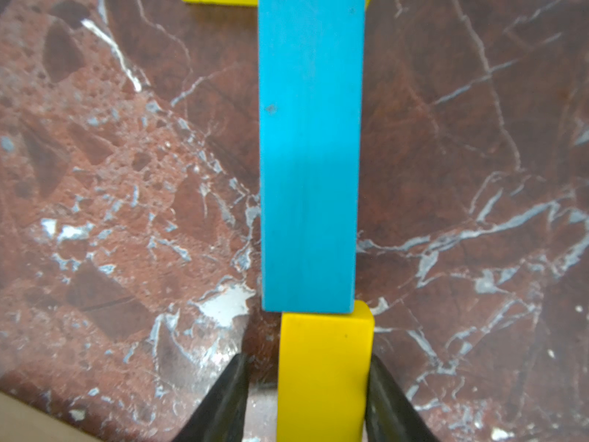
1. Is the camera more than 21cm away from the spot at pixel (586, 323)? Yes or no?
No
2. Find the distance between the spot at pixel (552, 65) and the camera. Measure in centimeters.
I'd say 7.9cm.
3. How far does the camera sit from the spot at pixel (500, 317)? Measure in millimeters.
Roughly 91mm from the viewpoint.
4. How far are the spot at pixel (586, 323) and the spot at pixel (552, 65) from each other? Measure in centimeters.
Looks like 8.8cm.
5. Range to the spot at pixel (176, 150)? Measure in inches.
Looks like 3.5in.
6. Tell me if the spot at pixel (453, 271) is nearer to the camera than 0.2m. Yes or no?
Yes
